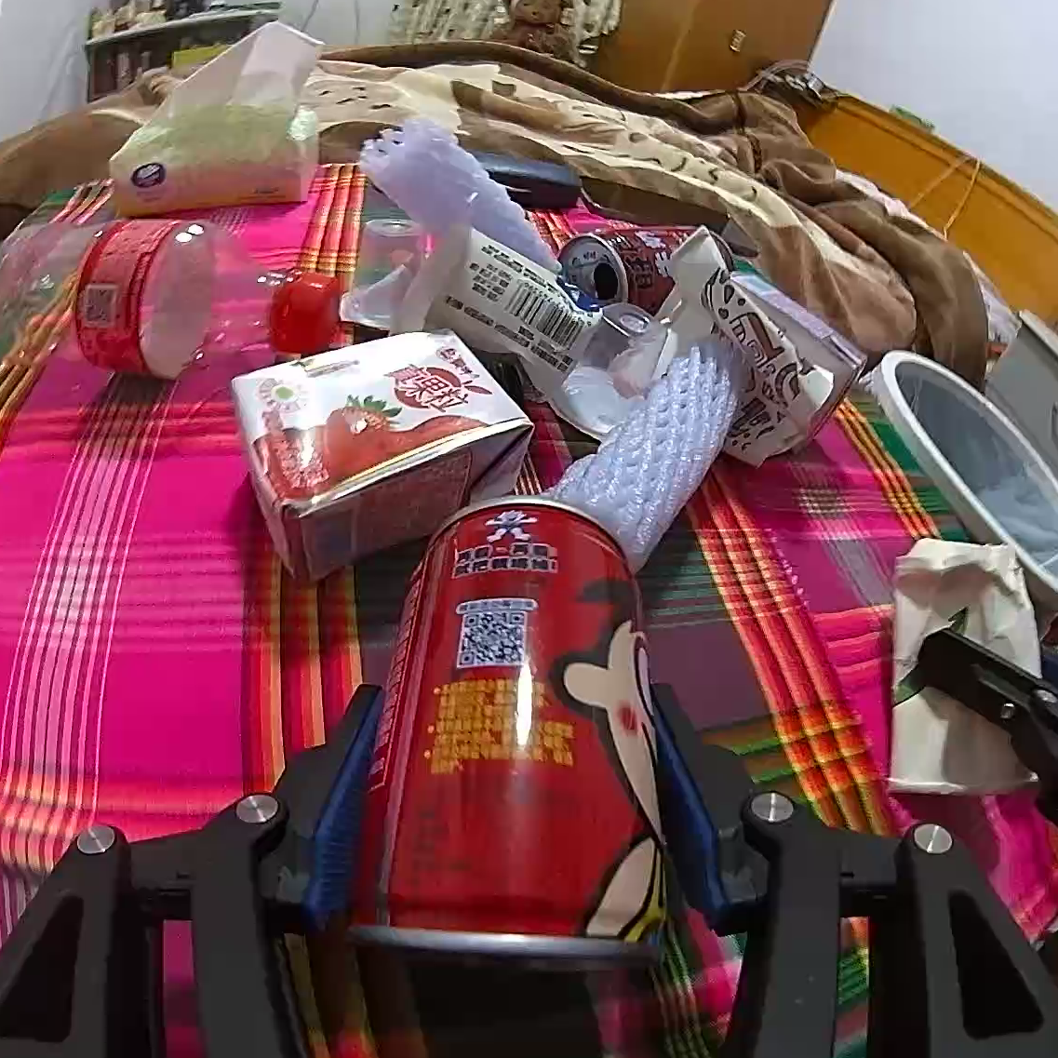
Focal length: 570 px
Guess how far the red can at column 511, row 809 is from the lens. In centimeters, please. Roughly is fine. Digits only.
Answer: 7
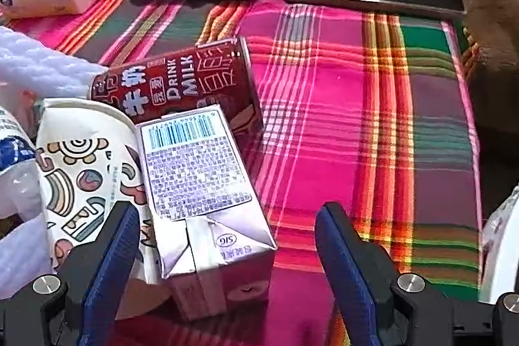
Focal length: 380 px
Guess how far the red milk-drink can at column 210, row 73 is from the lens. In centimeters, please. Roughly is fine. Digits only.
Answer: 18
